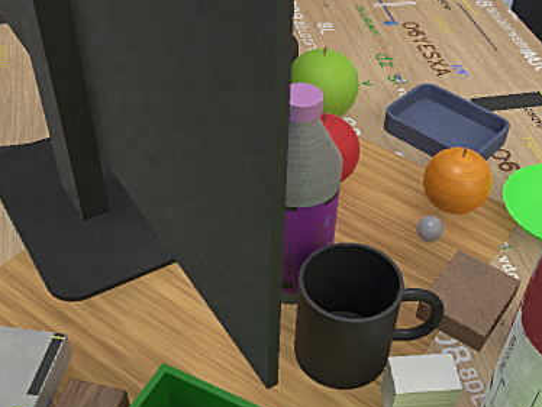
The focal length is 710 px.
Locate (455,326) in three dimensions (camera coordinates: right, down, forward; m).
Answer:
(0.152, 0.102, 0.571)

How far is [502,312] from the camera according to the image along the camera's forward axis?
58.2 centimetres

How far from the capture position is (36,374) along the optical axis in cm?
52.1

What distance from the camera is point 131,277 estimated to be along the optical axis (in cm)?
61.8

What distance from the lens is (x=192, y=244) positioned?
487mm

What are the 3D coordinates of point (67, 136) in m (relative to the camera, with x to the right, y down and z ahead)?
(-0.167, -0.054, 0.600)

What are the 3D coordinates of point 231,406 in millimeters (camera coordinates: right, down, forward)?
(-26, 132, 460)

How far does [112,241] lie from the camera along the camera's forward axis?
2.117ft

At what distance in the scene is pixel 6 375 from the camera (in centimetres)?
52.0

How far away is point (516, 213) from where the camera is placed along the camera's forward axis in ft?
2.236

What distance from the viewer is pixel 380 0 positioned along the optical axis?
1.025m

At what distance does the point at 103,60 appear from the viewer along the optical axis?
0.514m
